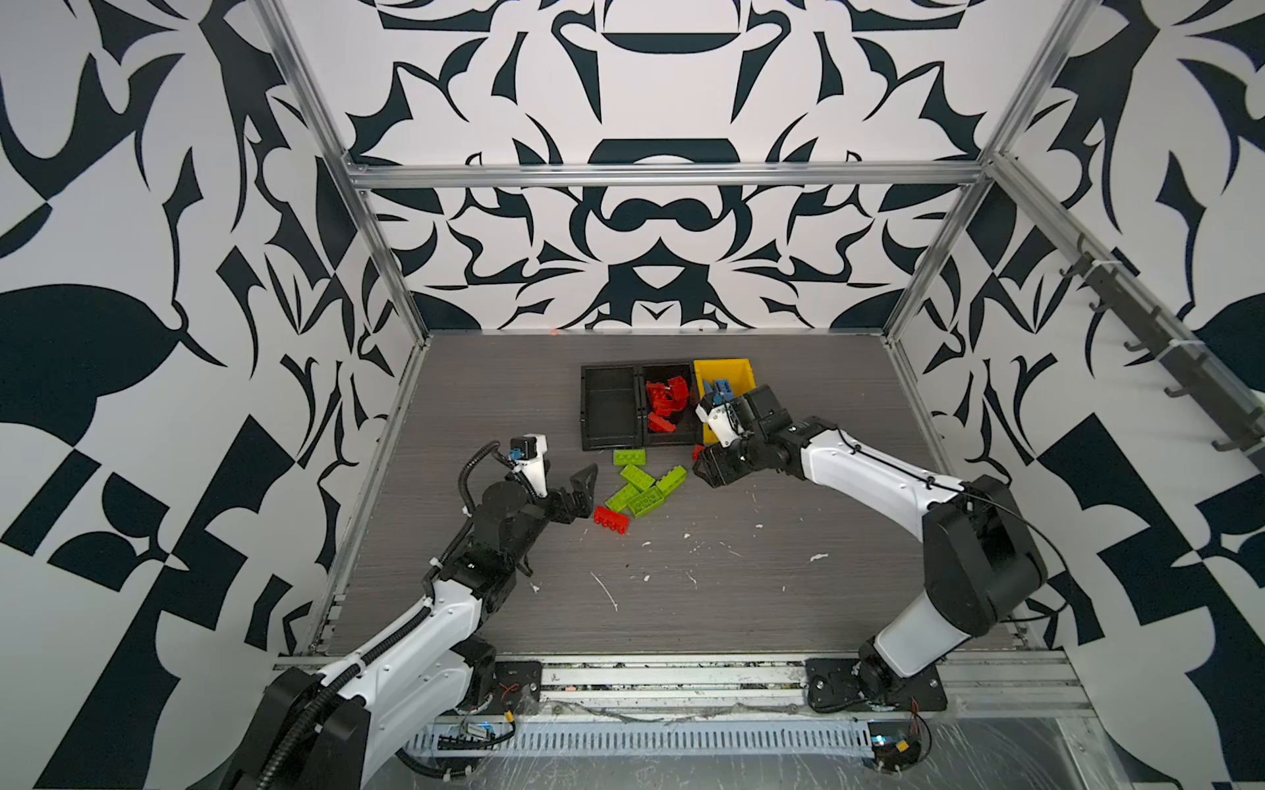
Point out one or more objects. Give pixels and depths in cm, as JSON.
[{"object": "red lego small", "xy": [618, 523], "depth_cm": 91.4}, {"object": "green lego long", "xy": [622, 498], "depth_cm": 95.3}, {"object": "green lego flat top", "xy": [621, 458], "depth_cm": 101.4}, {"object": "green lego 2x4", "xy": [644, 480], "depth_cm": 96.6}, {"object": "green lego upside down", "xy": [643, 503], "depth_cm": 92.9}]
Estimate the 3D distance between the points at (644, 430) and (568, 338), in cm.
39.5
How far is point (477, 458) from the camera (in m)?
0.583
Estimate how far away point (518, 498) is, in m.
0.647
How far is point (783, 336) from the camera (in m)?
1.265
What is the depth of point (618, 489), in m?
0.963
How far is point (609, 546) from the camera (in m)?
0.913
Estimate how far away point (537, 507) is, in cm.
72.8
